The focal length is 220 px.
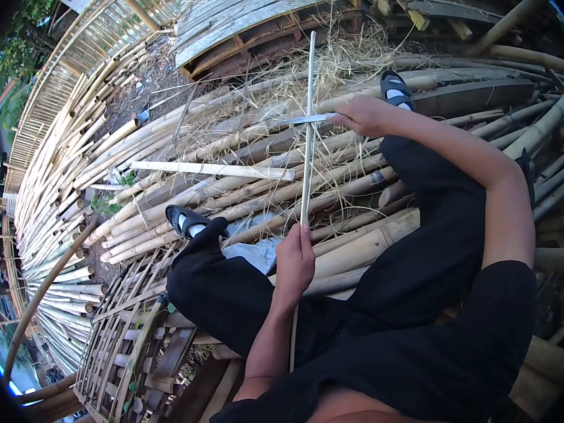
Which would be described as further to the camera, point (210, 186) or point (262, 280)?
point (210, 186)

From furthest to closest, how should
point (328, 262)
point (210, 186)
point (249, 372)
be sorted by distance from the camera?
point (210, 186)
point (328, 262)
point (249, 372)

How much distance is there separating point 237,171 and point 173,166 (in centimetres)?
38.2

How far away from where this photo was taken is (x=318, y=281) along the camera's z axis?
0.491m

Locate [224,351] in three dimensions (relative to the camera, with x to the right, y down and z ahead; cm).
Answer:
(-20.5, 49.7, 63.0)

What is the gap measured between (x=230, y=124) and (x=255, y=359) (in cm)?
85.6

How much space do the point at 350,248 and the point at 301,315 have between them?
0.213 meters

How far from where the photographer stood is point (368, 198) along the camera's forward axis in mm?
713

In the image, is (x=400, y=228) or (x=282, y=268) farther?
(x=400, y=228)

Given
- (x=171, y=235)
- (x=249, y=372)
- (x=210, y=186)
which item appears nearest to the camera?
(x=249, y=372)

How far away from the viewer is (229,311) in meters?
0.405

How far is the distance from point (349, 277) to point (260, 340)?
253 mm

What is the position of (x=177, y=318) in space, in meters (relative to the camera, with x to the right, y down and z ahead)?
(-0.337, 0.346, 0.577)

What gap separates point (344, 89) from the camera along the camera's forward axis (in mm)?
704

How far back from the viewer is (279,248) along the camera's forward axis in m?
0.360

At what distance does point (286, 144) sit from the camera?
71.2cm

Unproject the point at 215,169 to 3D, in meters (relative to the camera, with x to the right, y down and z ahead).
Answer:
(-0.252, -0.159, 0.784)

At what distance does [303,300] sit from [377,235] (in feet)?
0.812

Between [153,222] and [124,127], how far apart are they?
0.915 m

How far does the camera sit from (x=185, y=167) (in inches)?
33.64

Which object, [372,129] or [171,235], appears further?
[171,235]

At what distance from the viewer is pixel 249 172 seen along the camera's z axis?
2.359ft

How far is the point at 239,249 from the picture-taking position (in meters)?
0.753
